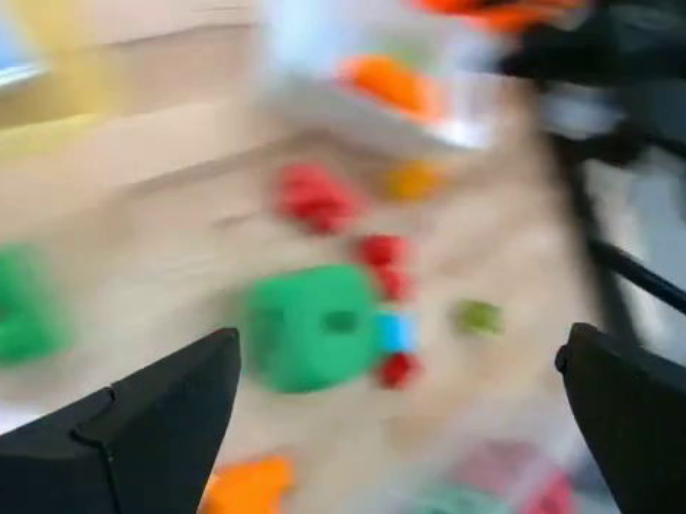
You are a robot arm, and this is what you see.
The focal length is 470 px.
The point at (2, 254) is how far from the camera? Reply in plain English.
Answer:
25.3 centimeters from the camera.
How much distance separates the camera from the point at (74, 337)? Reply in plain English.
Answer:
It's about 29.2 centimeters away.
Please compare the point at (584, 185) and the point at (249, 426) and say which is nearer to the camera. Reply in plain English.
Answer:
The point at (249, 426) is the nearer one.
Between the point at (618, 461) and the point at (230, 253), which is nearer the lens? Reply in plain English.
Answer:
Going with the point at (618, 461).
